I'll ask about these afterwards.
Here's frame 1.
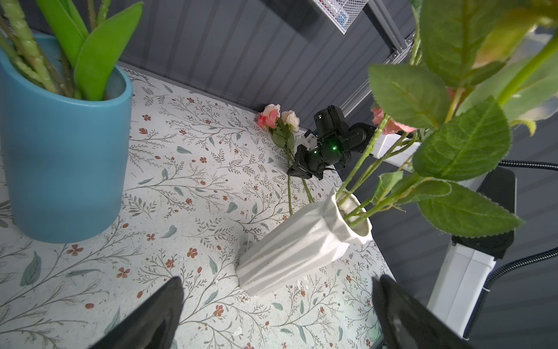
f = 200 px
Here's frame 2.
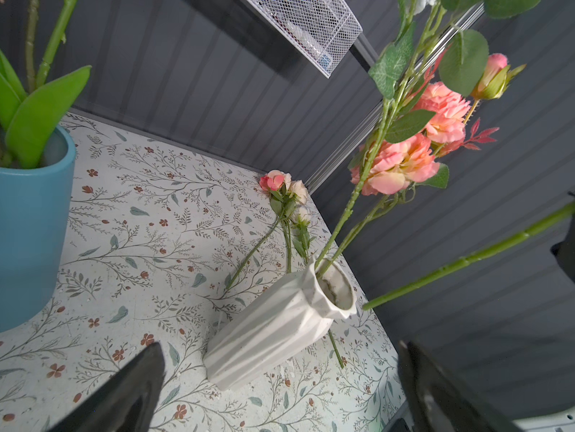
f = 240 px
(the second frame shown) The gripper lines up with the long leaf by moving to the left.
